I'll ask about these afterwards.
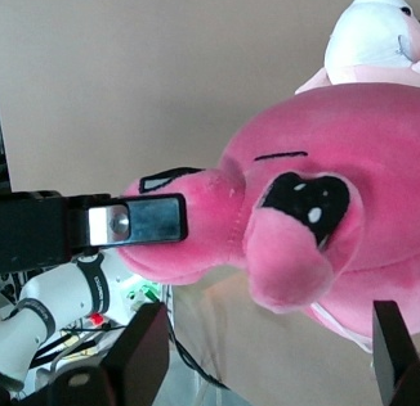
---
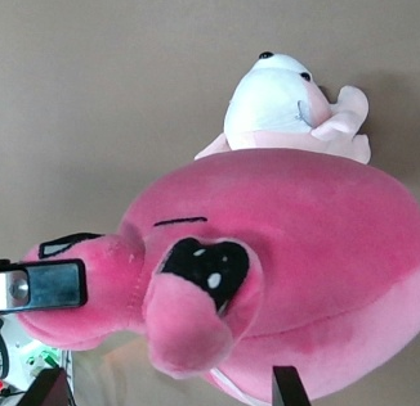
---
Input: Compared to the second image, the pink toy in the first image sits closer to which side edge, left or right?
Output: right
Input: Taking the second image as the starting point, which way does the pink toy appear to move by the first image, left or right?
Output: right
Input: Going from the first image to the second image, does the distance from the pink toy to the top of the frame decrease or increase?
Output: increase
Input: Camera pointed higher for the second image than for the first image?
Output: yes
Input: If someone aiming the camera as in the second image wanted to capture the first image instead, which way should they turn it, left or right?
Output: left
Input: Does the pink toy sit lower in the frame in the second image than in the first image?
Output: yes
